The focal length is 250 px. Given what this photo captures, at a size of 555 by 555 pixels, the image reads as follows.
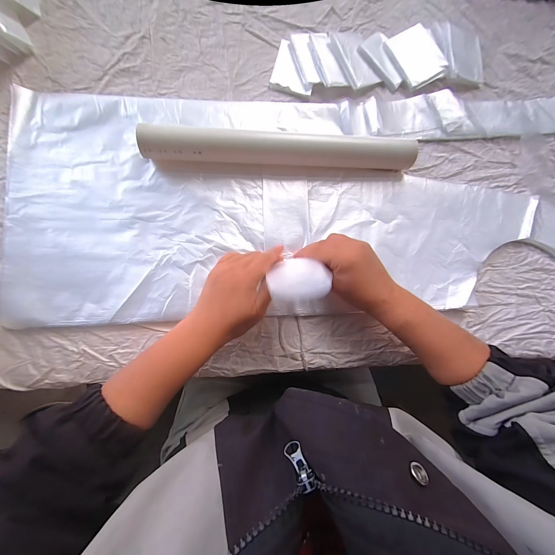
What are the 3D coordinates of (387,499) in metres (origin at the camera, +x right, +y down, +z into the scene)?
(0.054, 0.108, 0.123)

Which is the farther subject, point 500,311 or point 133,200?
point 500,311

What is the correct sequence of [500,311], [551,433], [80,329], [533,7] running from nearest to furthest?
1. [551,433]
2. [80,329]
3. [500,311]
4. [533,7]

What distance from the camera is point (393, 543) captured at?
0.364 ft

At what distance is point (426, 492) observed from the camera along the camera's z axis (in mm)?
135

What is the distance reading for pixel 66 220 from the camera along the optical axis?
315 mm

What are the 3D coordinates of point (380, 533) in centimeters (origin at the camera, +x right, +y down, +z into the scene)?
(4.6, 11.6, 11.4)

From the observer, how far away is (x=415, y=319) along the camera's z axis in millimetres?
276

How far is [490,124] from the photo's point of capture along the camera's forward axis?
394mm

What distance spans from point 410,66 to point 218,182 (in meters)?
0.355

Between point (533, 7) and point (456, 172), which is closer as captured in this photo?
point (456, 172)

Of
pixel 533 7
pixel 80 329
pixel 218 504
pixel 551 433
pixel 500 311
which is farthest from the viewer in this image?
pixel 533 7

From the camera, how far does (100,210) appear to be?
32.3cm

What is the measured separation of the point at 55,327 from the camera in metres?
0.302

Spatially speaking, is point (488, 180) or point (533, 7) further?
point (533, 7)

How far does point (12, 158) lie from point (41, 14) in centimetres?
22.0

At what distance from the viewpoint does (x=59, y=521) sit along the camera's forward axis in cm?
16.6

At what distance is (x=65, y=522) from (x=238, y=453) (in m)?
0.119

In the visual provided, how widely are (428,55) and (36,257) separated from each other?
2.033 feet

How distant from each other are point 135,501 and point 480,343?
0.343 meters

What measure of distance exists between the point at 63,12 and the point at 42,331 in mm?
441

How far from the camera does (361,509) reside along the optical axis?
0.121m

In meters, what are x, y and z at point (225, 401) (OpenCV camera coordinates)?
(-0.079, 0.187, 0.382)
